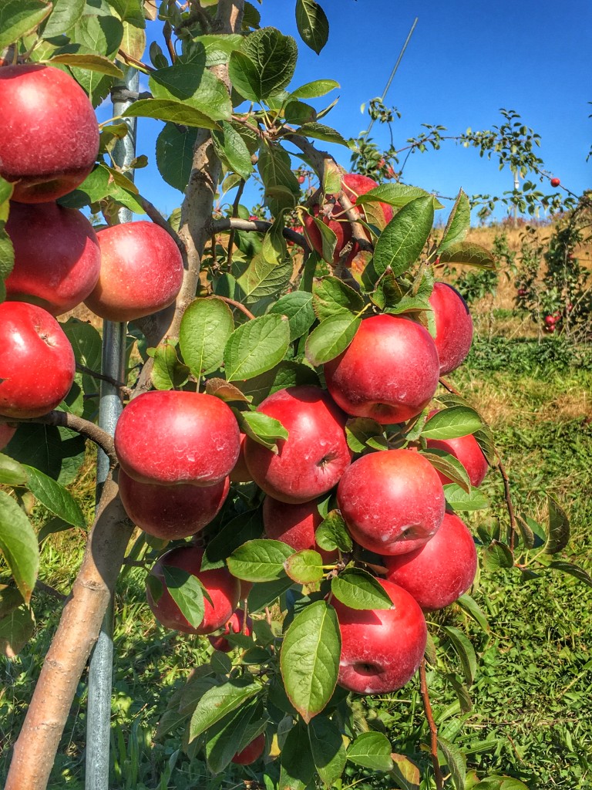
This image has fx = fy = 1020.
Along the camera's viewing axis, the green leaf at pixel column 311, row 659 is 64.5 centimetres out.
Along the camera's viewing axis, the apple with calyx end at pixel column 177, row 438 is 61.8 centimetres out.
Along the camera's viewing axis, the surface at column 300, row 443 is 66.2 centimetres out.
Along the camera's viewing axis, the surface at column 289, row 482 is 66.5 centimetres out.
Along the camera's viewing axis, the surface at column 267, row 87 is 73.5 centimetres out.
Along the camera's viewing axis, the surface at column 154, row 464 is 62.2 centimetres out.
